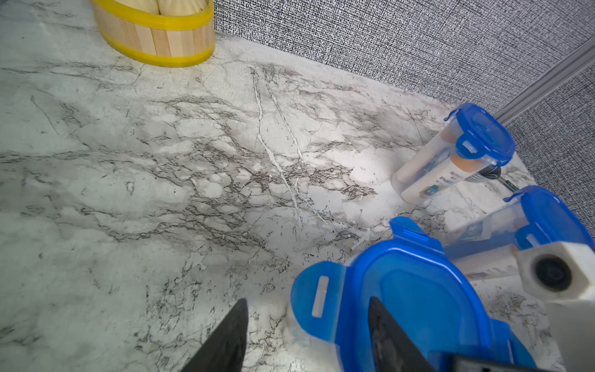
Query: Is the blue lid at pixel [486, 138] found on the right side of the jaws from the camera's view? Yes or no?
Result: Yes
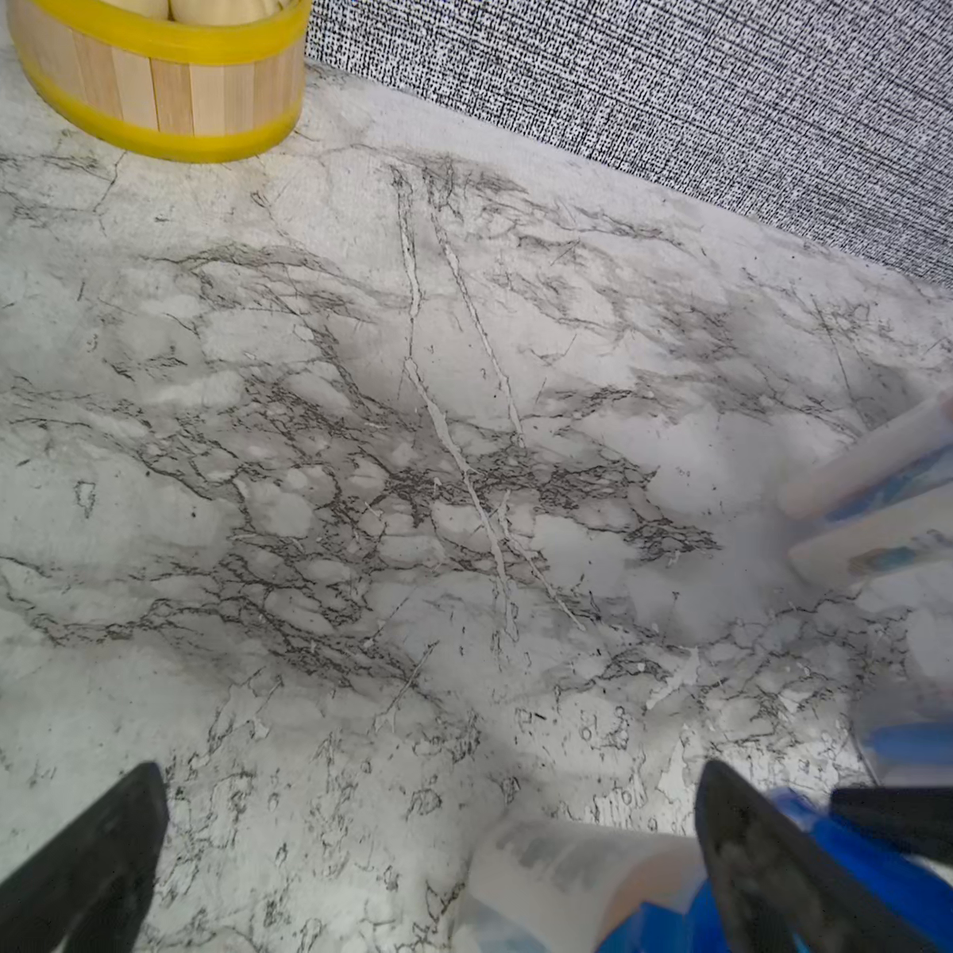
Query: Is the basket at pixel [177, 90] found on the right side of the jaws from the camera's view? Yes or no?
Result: No
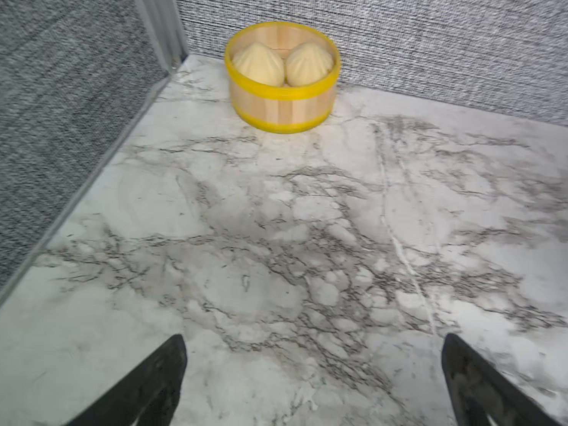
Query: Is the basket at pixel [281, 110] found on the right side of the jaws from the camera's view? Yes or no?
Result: No
